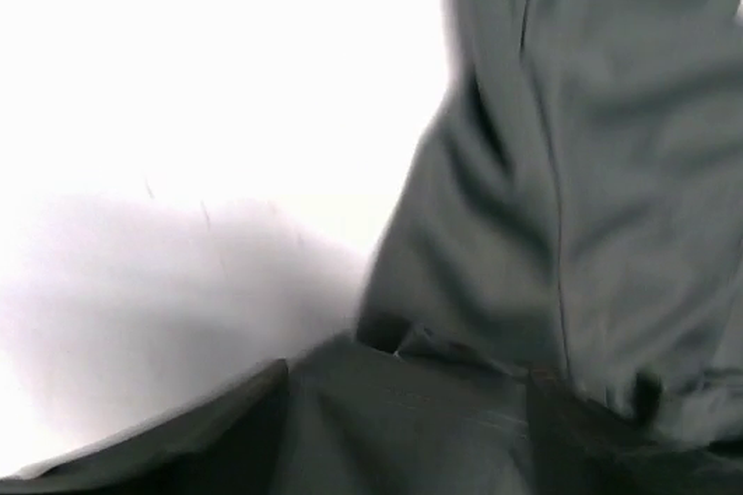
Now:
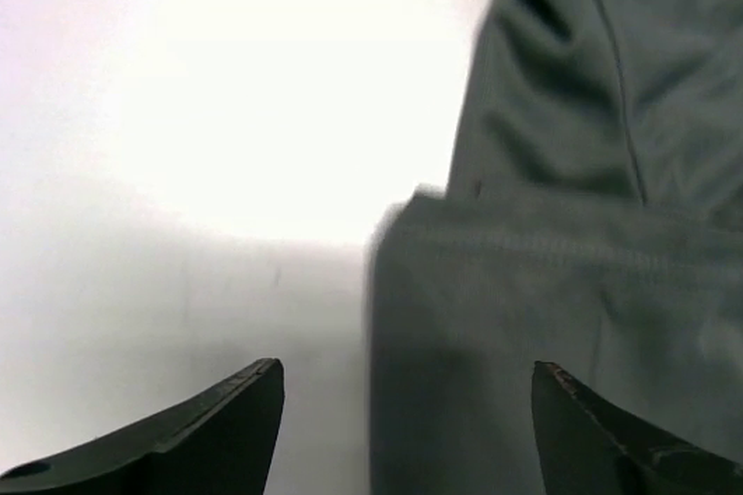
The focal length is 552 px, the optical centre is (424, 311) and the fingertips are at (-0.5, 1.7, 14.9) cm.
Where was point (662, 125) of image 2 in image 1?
[596, 270]
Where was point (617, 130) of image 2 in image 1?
[549, 272]
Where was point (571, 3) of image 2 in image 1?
[518, 135]
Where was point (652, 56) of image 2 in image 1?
[597, 201]
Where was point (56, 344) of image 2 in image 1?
out of view
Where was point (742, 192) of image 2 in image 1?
[666, 351]
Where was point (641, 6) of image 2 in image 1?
[594, 143]
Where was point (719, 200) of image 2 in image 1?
[642, 356]
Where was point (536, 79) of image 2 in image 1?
[472, 202]
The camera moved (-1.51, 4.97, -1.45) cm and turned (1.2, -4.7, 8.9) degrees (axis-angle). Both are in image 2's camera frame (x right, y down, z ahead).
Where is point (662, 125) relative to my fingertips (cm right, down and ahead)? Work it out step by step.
Same point in image 1: (596, 270)
Lens distortion: small
Without the rotation = (596, 270) rotated by (-1.2, 4.7, -8.9) degrees = (639, 250)
Disparity in y = 250 - 125 = 125 px
Pixels from centre = 250 - 311 = -61 px
Depth = (focal length * move down - pixels from centre * move ahead) / disparity = (552 * 4.97 - (-61) * (-1.45)) / 125 = (2743.44 - 88.45) / 125 = 2654.99 / 125 = 21.2 cm
Right of the camera = (x - centre x) * depth / focal length = (662 - 424) * 21.2 / 552 = 9.1 cm
Down from the camera = (y - centre y) * depth / focal length = (125 - 311) * 21.2 / 552 = -7.1 cm
Offset = (right, down, depth) - fingertips = (9.1, -7.1, 21.2) - (-0.5, 1.7, 14.9) = (9.6, -8.8, 6.3) cm
Would the fingertips close on that exact spot? no
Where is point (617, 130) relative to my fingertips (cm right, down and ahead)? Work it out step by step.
Same point in image 1: (549, 272)
Lens distortion: small
Without the rotation = (549, 272) rotated by (-1.2, 4.7, -8.9) degrees = (590, 260)
Disparity in y = 260 - 130 = 130 px
Pixels from centre = 260 - 311 = -51 px
Depth = (focal length * move down - pixels from centre * move ahead) / disparity = (552 * 4.97 - (-51) * (-1.45)) / 130 = (2743.44 - 73.95) / 130 = 2669.49 / 130 = 20.5 cm
Right of the camera = (x - centre x) * depth / focal length = (617 - 424) * 20.5 / 552 = 7.2 cm
Down from the camera = (y - centre y) * depth / focal length = (130 - 311) * 20.5 / 552 = -6.7 cm
Offset = (right, down, depth) - fingertips = (7.2, -6.7, 20.5) - (-0.5, 1.7, 14.9) = (7.7, -8.4, 5.6) cm
Would the fingertips close on that exact spot? no
